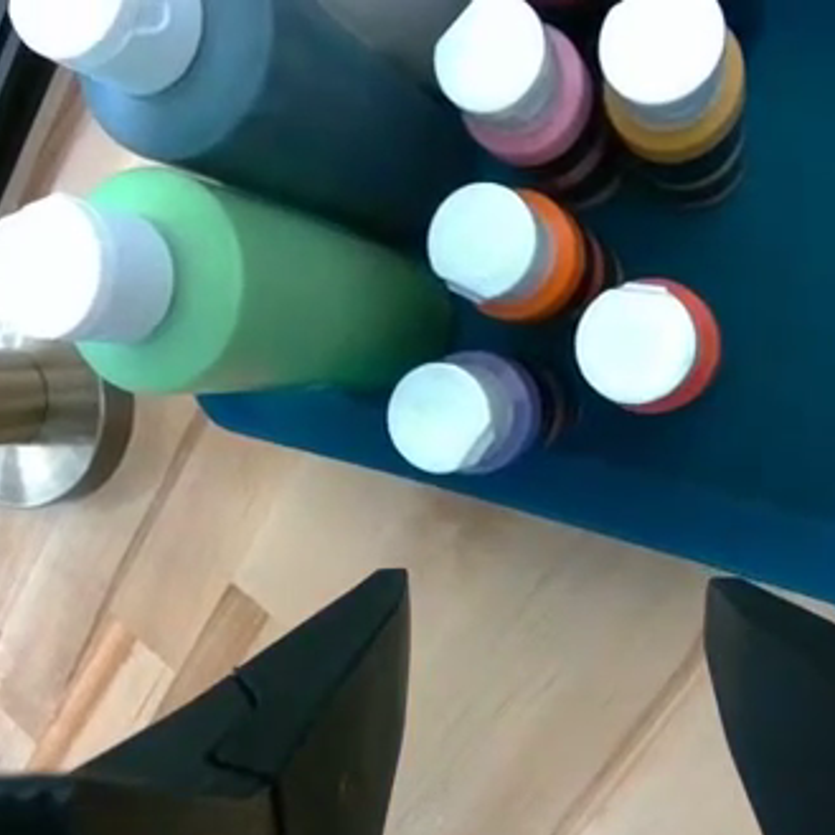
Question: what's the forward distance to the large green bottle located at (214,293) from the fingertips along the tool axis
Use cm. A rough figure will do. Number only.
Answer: 8

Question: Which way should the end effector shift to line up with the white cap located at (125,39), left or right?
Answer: left

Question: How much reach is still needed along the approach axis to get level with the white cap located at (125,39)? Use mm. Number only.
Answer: 69

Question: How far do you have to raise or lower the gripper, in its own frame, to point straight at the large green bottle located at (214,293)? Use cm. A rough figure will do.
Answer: up 3

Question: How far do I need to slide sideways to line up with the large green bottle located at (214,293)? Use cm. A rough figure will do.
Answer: left 7

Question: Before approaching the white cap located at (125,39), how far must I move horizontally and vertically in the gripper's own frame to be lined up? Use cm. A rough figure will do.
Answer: left 8, up 8

